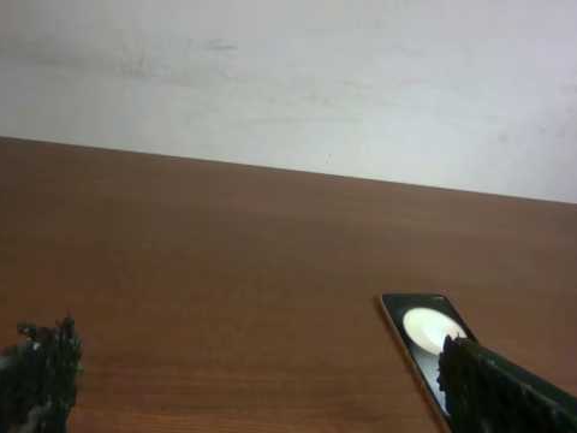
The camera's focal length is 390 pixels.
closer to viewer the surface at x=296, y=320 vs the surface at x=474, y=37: The surface at x=296, y=320.
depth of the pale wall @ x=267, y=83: 56.4 cm.
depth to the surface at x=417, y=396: 29.8 cm.
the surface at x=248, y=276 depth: 38.9 cm.
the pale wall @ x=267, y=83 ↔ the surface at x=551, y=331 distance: 45.2 cm.
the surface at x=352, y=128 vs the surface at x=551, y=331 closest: The surface at x=551, y=331.
